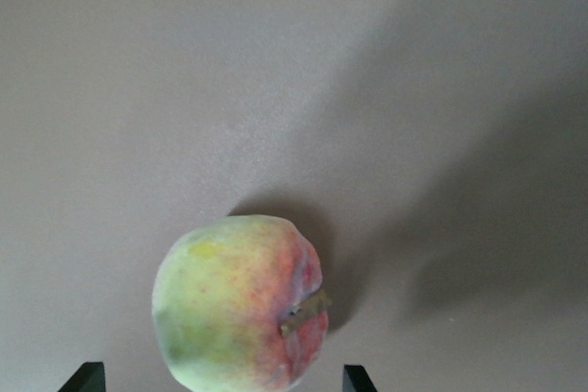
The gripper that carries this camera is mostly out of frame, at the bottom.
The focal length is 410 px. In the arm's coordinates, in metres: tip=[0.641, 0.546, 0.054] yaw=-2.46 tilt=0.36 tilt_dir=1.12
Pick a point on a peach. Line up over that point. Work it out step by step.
Peach: at (239, 307)
Going straight down, the gripper lands at: (227, 374)
Error right in the picture: about 0.008 m
Error up in the picture: about 0.034 m
Picture right, in the arm's axes = (cos(yaw), sin(yaw)) = (cos(-2.46), sin(-2.46)) = (-0.777, -0.630)
Picture up, in the arm's axes = (-sin(yaw), cos(yaw)) = (0.630, -0.777)
Move = error right * picture right + error up * picture up = 0.008 * (-0.777, -0.630) + 0.034 * (0.630, -0.777) = (0.015, -0.031) m
New position = tip + move = (0.641, 0.546) + (0.015, -0.031) = (0.656, 0.515) m
Distance to move = sqrt(0.015^2 + (-0.031)^2) = 0.034 m
Already lined up (within 0.02 m)? 0.034 >= 0.02, so no
